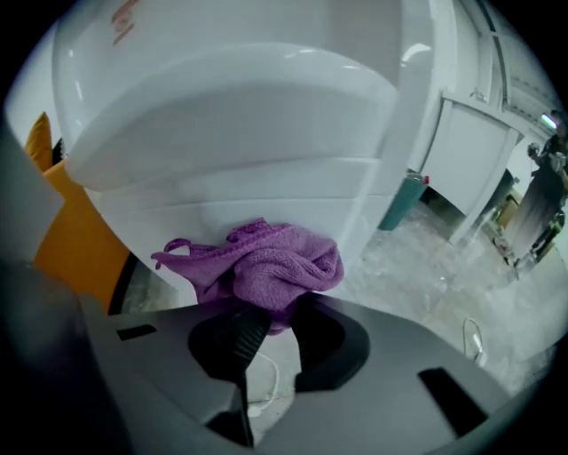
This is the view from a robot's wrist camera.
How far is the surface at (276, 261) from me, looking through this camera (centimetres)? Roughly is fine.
10 centimetres.
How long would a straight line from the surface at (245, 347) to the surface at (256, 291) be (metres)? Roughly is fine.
0.04 metres.
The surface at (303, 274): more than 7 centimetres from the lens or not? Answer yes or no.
Yes.
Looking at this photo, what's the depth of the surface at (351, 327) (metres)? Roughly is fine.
0.05 metres.
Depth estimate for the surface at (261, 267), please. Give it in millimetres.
94 millimetres.
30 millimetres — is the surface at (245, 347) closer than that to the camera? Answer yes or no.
No.
